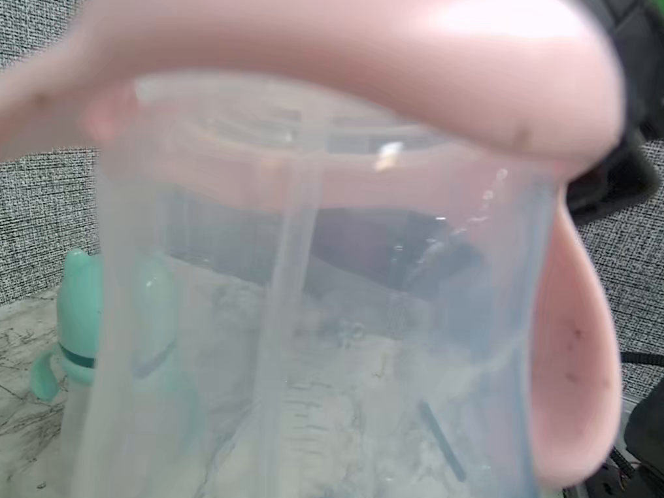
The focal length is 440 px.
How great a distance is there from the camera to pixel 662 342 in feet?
2.16

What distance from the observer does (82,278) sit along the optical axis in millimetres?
262

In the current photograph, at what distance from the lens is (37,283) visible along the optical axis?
598 mm

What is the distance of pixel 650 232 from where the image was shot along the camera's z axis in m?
0.63

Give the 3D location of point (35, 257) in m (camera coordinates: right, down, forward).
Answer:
(-0.434, 0.010, 0.593)

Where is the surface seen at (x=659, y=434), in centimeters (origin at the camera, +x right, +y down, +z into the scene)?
(23.9, 13.1, 34.4)

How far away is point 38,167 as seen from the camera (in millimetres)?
592

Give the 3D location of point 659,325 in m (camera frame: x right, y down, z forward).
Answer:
(0.441, 0.103, 0.654)

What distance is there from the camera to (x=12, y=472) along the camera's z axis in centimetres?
29.8

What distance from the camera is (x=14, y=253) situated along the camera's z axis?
22.10 inches

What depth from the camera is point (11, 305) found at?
1.684 feet

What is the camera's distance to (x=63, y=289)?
257 millimetres
